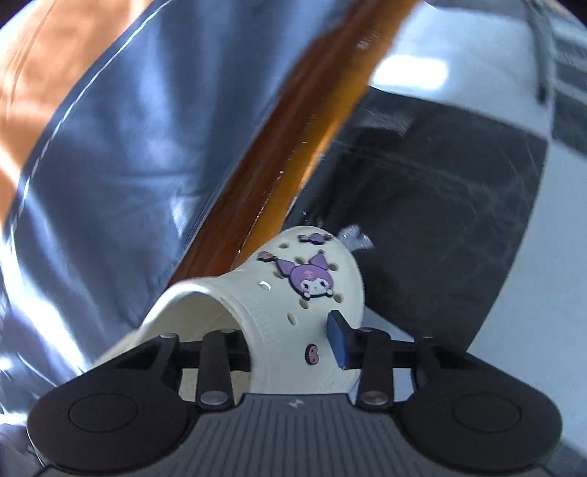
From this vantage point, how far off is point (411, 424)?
Approximately 1.8 inches.

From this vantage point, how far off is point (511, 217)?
Approximately 7.3 inches.

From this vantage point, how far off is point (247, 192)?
Approximately 13.6 inches.

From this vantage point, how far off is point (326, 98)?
Approximately 13.6 inches.

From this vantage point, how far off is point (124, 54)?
Approximately 5.3 inches.

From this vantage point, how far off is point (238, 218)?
Approximately 13.9 inches.

